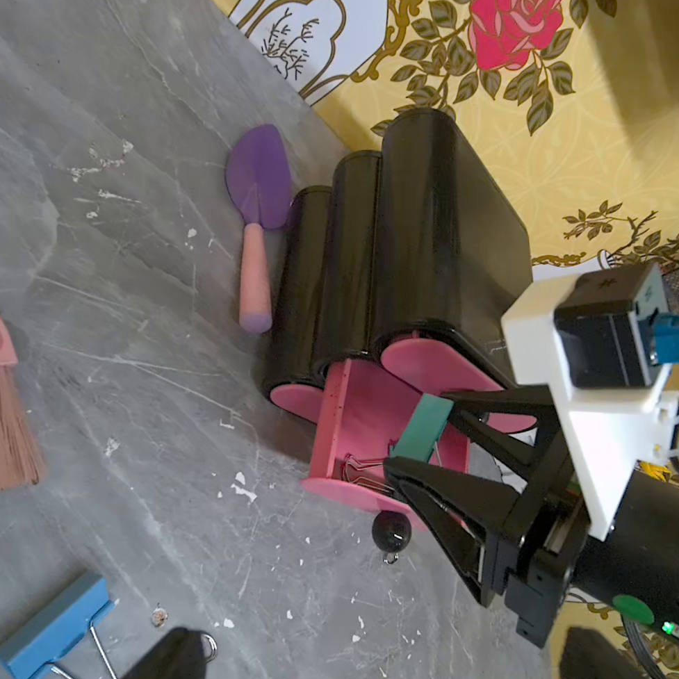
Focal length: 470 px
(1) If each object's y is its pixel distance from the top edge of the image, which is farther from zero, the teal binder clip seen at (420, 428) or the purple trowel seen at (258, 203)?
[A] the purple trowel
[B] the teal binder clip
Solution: B
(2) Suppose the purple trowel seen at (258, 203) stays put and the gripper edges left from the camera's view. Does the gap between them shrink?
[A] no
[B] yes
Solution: B
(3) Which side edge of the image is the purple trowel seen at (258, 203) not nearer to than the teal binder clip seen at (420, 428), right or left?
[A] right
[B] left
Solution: A
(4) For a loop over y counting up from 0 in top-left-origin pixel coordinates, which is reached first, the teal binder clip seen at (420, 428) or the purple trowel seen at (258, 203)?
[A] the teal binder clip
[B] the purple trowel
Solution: B
